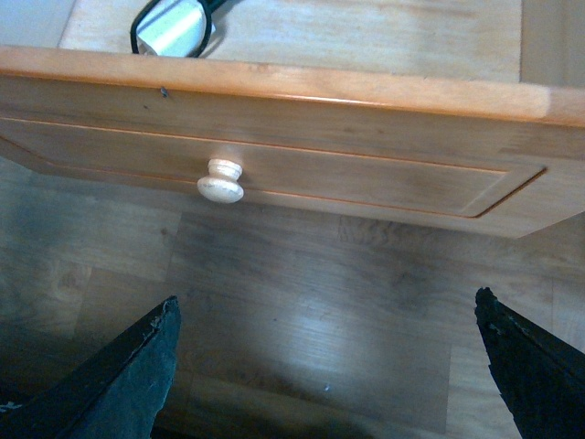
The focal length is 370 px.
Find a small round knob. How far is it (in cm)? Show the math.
Location: (220, 187)
Edges: (220, 159), (220, 202)
Size in pixels = 202 - 159 = 43 px
Physical size ~ 2.2 cm
Distance from the camera = focal length * physical size / size in pixels = 370 * 2.2 / 43 = 18.9 cm
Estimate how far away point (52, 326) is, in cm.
53.3
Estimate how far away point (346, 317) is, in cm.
48.6
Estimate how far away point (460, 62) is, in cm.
24.0
